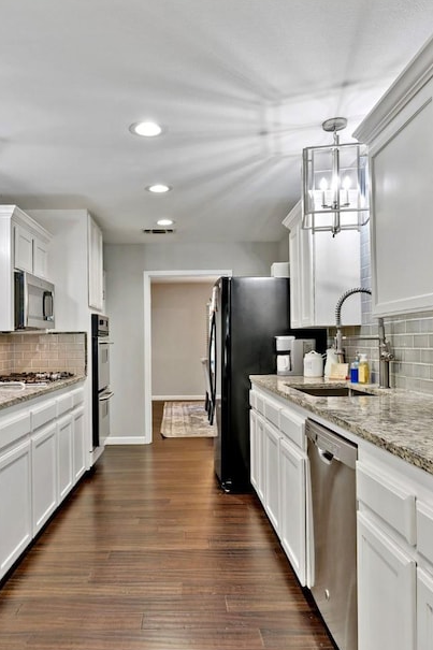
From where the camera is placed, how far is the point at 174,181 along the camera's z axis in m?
3.93

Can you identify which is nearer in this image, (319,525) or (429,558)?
(429,558)

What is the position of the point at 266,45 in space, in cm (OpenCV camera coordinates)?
(20, -115, 217)

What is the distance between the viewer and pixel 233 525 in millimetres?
3425

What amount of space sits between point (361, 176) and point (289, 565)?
6.56 feet

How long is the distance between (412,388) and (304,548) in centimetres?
93

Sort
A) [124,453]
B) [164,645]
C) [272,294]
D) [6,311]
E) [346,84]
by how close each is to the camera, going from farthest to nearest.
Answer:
[124,453]
[272,294]
[6,311]
[346,84]
[164,645]

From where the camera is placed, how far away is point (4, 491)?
8.28 ft

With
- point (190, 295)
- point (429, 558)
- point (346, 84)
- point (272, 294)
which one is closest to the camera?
point (429, 558)

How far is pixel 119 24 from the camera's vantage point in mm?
1974

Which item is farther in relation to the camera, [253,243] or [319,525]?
[253,243]

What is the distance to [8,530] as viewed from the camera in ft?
8.39

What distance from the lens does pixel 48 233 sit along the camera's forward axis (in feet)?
15.0

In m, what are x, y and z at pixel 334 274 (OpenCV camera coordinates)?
(0.79, -0.34, 3.64)

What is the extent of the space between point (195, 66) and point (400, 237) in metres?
1.15

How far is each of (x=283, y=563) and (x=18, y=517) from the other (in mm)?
1403

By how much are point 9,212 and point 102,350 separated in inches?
75.8

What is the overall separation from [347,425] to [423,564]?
558 mm

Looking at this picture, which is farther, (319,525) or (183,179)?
(183,179)

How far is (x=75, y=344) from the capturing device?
15.8 feet

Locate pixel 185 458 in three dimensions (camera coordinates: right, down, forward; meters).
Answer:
(-0.32, 1.34, 5.41)

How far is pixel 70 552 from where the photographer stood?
2964mm

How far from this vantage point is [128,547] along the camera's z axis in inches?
120
